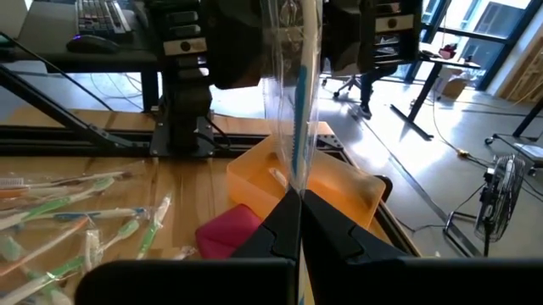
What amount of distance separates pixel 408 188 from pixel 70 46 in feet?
7.17

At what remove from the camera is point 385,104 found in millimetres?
3552

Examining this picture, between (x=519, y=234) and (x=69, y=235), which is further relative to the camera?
(x=519, y=234)

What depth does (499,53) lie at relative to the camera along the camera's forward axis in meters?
4.40

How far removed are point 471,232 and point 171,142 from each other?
79.57 inches

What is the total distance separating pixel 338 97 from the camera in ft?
11.57

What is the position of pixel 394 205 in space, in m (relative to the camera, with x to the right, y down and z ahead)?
(0.834, 0.376, 1.929)

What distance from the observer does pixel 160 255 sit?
0.39m

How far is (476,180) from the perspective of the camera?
2.39 metres

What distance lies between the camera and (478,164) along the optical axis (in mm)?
2652

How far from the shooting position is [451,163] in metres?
2.58

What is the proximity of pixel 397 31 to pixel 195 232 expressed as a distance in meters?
0.38

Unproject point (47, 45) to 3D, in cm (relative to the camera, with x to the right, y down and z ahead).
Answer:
(-63.2, -29.4, 74.5)

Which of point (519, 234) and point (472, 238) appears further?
point (519, 234)

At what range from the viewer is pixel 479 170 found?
254.5cm

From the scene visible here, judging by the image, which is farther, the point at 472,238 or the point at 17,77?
the point at 472,238

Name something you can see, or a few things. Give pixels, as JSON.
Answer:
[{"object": "clear-wrapped toothbrush", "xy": [292, 93]}]

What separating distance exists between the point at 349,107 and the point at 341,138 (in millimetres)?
868
